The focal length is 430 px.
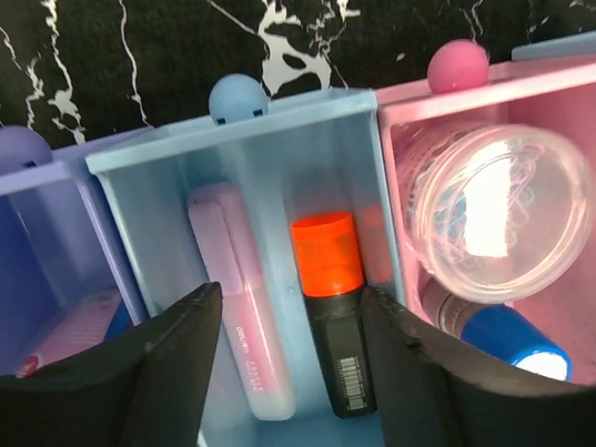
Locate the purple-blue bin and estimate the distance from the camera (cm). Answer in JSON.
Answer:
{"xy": [4, 223], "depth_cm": 17.5}

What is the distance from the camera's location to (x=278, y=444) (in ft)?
0.698

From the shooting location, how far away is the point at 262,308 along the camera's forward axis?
0.191 metres

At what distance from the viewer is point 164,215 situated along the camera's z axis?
0.145 meters

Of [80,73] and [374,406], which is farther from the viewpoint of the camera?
[374,406]

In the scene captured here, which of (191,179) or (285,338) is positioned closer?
(191,179)

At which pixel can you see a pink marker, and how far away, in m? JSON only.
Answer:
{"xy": [243, 306], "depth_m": 0.186}

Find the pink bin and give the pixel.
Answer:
(559, 91)

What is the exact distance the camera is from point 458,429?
6.2 cm

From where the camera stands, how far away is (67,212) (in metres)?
0.184

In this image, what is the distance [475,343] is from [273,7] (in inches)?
5.95

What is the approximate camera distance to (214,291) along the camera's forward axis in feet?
0.463

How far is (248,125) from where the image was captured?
10.6 cm

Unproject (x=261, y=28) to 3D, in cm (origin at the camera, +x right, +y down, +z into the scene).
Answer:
(-1.4, -7.6, 17.0)

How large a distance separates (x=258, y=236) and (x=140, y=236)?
0.254 ft

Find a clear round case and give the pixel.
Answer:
(493, 212)

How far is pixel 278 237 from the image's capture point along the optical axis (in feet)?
0.631

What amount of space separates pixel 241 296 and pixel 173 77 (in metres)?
0.094

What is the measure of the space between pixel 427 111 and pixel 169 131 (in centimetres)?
10.2

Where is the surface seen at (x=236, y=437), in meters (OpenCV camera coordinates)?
(-0.026, 0.091, 0.180)

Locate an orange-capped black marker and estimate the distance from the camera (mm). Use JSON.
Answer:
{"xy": [333, 302], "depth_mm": 186}

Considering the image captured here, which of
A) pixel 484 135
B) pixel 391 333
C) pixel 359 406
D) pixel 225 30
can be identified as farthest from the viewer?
pixel 359 406
